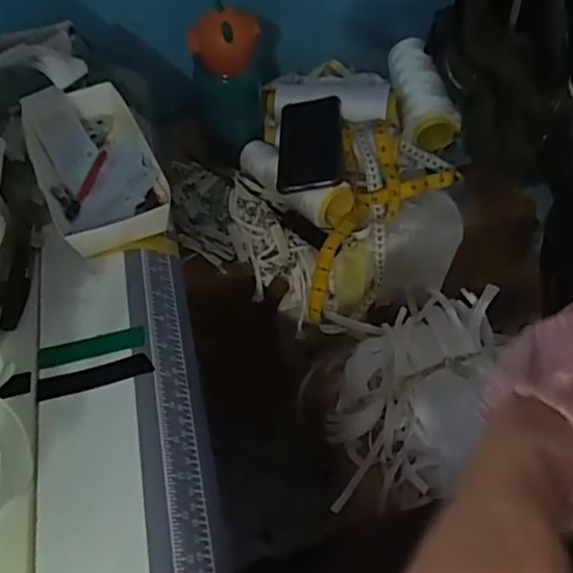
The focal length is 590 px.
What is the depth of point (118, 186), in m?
0.513
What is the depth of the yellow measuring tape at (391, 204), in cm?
72.2
